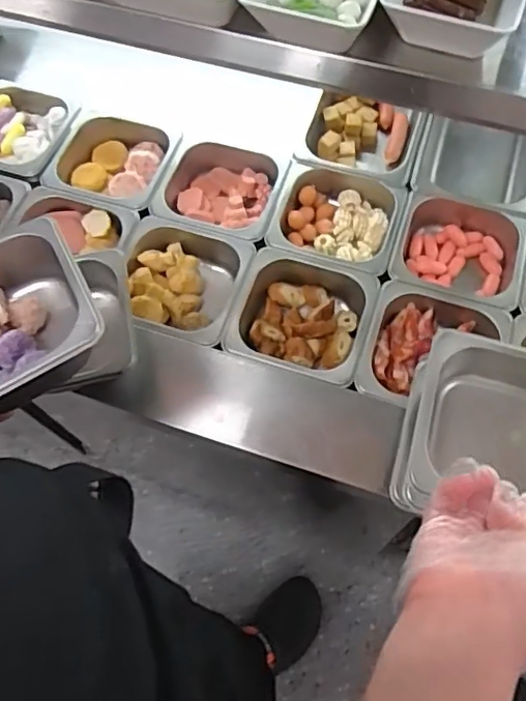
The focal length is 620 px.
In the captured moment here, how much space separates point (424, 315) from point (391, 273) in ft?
0.230

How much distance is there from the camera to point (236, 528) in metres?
1.458

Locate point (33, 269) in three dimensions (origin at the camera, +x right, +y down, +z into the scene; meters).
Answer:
(-0.230, -0.085, 0.634)

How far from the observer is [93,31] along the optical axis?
2.452 ft

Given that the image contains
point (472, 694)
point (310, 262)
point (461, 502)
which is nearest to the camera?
point (472, 694)

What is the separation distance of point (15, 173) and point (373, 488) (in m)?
0.689

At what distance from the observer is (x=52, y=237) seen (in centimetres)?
60.4

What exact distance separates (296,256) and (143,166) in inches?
11.77

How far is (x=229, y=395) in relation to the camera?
766 millimetres

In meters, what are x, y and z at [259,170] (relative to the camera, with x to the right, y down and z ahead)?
(-0.005, -0.280, 0.925)

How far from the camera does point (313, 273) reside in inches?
33.27

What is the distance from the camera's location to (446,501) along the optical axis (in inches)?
16.55

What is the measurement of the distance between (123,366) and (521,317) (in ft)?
1.629

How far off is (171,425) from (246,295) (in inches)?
7.56

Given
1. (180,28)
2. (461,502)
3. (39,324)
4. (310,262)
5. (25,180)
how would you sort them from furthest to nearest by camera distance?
(25,180) → (310,262) → (180,28) → (39,324) → (461,502)

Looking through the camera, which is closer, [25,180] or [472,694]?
[472,694]

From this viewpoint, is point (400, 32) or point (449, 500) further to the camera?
point (400, 32)

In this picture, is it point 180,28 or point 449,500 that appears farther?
point 180,28

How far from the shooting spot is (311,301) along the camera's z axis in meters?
0.862

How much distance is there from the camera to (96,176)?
0.955 metres

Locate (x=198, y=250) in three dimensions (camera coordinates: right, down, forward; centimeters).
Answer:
(-9.0, -14.6, 87.2)

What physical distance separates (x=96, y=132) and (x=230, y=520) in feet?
2.935

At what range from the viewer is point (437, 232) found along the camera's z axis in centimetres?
88.9
